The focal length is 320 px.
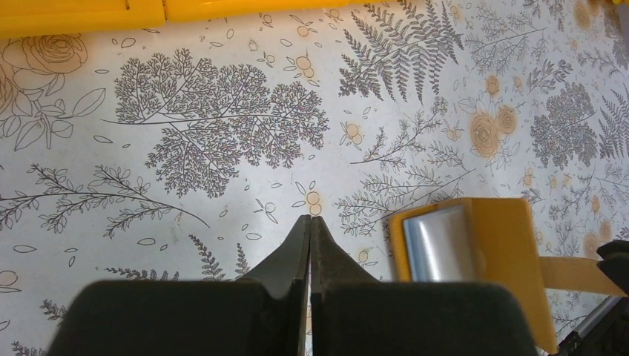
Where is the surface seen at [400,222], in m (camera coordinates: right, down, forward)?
(0.064, 0.032, 0.242)

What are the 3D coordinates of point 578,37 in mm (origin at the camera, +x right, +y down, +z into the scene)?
(342, -187, 410)

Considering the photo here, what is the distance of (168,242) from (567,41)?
50.2 cm

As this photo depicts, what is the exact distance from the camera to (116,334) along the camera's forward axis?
0.030 m

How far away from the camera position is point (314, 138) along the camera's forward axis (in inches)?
8.82

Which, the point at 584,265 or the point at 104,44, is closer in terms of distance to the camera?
the point at 104,44

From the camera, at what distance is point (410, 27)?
0.276 m

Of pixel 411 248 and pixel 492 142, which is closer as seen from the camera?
pixel 411 248

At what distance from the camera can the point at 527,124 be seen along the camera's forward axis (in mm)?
340

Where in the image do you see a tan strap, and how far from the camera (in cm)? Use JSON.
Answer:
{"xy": [579, 271], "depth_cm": 19.5}

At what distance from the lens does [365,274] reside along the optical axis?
83 mm

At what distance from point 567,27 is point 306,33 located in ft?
1.232

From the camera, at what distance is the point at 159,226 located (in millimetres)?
176

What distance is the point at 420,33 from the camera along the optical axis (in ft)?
0.920

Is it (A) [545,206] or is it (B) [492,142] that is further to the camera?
(A) [545,206]

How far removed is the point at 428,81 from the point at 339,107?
0.324ft

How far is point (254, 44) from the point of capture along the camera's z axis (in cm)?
21.0

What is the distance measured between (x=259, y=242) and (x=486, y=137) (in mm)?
243
